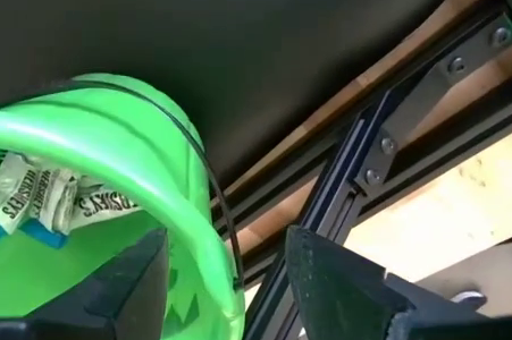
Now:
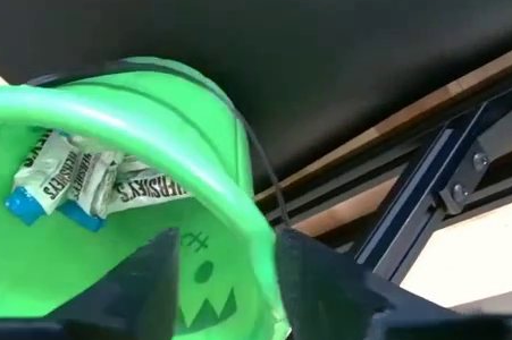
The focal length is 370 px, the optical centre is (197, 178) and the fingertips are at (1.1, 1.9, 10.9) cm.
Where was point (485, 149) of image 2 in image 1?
[390, 133]
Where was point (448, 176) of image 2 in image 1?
[361, 163]
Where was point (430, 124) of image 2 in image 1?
[346, 117]
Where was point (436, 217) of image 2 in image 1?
[357, 202]
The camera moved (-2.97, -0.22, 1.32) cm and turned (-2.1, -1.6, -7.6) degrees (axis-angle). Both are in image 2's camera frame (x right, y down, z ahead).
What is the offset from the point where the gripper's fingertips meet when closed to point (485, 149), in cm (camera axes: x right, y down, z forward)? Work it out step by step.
Match in image 1: (390, 133)
Lens distortion: small
Without the rotation = (390, 133) rotated by (2.1, 1.6, 7.6) degrees = (409, 146)
Disparity in x = 409 - 485 = -76 px
Pixels from centre = 409 - 197 = 212 px
Depth = (focal length * move right - pixels from centre * move ahead) / disparity = (370 * (-2.97) - 212 * 1.32) / (-76) = (-1098.9 - 279.84) / (-76) = -1378.74 / (-76) = 18.1 cm
Right of the camera = (x - centre x) * depth / focal length = (485 - 197) * 18.1 / 370 = 14.1 cm
Down from the camera = (y - centre y) * depth / focal length = (149 - 178) * 18.1 / 370 = -1.4 cm
From the fingertips = (right, down, depth) - fingertips = (14.1, -1.4, 18.1) - (1.1, 1.9, 10.9) = (13.0, -3.3, 7.2) cm
Is that point where the fingertips would close? no
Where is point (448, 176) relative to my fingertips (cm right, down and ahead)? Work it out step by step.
Match in image 1: (361, 163)
Lens distortion: small
Without the rotation = (361, 163) rotated by (2.1, 1.6, 7.6) degrees = (375, 172)
Disparity in x = 375 - 448 = -73 px
Pixels from centre = 375 - 197 = 178 px
Depth = (focal length * move right - pixels from centre * move ahead) / disparity = (370 * (-2.97) - 178 * 1.32) / (-73) = (-1098.9 - 234.96) / (-73) = -1333.86 / (-73) = 18.3 cm
Right of the camera = (x - centre x) * depth / focal length = (448 - 197) * 18.3 / 370 = 12.4 cm
Down from the camera = (y - centre y) * depth / focal length = (176 - 178) * 18.3 / 370 = -0.1 cm
From the fingertips = (right, down, depth) - fingertips = (12.4, -0.1, 18.3) - (1.1, 1.9, 10.9) = (11.3, -2.0, 7.4) cm
Is that point where the fingertips would close? no
